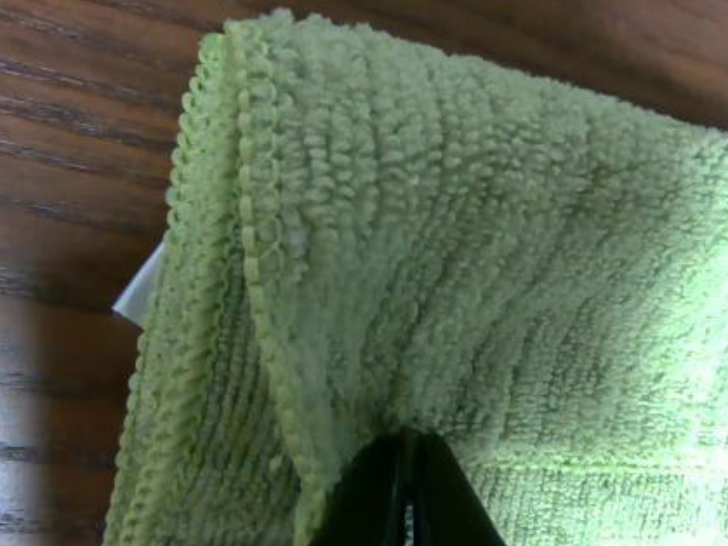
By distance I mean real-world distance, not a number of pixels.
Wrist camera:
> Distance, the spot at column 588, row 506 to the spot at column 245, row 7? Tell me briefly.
roughly 10.3 cm
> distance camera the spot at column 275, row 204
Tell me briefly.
About 7.3 cm from the camera.
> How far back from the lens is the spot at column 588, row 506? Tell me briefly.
Its depth is about 10.3 cm.
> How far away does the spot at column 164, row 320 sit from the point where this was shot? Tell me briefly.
Roughly 7.9 cm from the viewpoint.
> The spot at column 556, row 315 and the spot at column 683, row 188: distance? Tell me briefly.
About 3.1 cm, straight-line.
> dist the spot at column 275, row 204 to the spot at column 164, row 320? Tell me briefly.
2.3 cm or so.
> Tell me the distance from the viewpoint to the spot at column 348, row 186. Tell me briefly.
I'd estimate 7.6 cm.
